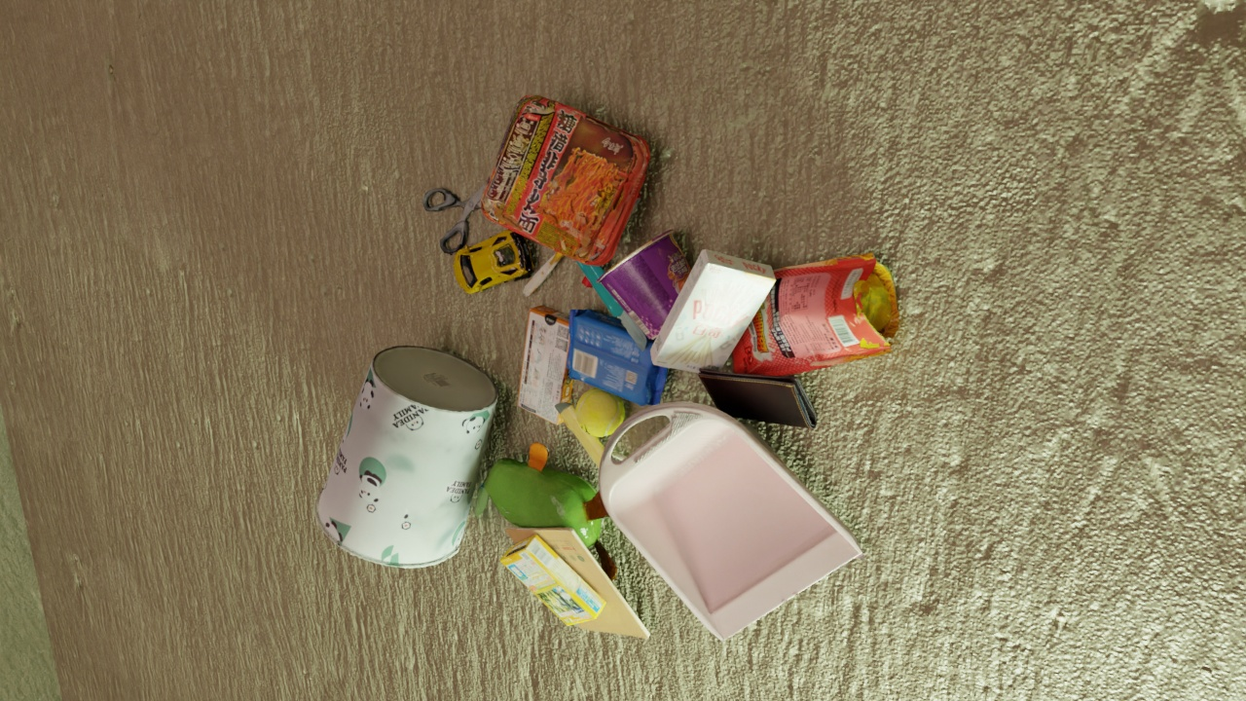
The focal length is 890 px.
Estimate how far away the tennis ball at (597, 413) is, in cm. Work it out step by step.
Opposite edges: (574, 412), (626, 412)
Real size ≈ 6.8 cm
Apparent size = 626 - 574 = 52 px
Distance from the camera = focal length * real size / apparent size = 890 * 6.8 / 52 = 116.4 cm
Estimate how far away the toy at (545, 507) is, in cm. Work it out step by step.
Opposite edges: (475, 499), (616, 567)
Real size ≈ 21.9 cm
Apparent size = sqrt((616 - 475)^2 + (567 - 499)^2) = 157 px
Distance from the camera = focal length * real size / apparent size = 890 * 21.9 / 157 = 124.1 cm
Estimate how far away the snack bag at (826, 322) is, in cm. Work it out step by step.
Opposite edges: (732, 351), (899, 324)
Real size ≈ 18.7 cm
Apparent size = sqrt((899 - 732)^2 + (351 - 324)^2) = 169 px
Distance from the camera = focal length * real size / apparent size = 890 * 18.7 / 169 = 98.5 cm
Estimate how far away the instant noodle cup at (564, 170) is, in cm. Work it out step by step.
Opposite edges: (498, 152), (632, 210)
Real size ≈ 17.8 cm
Apparent size = sqrt((632 - 498)^2 + (210 - 152)^2) = 146 px
Distance from the camera = focal length * real size / apparent size = 890 * 17.8 / 146 = 108.5 cm
